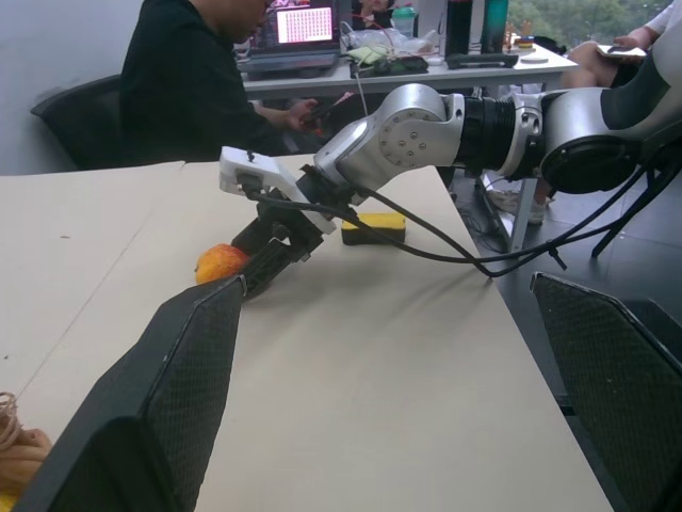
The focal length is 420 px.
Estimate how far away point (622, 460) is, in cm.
7.0
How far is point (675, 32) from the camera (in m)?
0.269
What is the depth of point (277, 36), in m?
1.051
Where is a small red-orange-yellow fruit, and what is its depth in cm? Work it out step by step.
Pixel: (224, 260)
Edges: (196, 268), (245, 255)
Size in pixels = √((245 - 196)² + (268 - 255)²) = 51 px
Actual size ≈ 4.7 cm
Distance = focal length · actual size / size in pixels = 420 · 4.7 / 51 = 38.7 cm
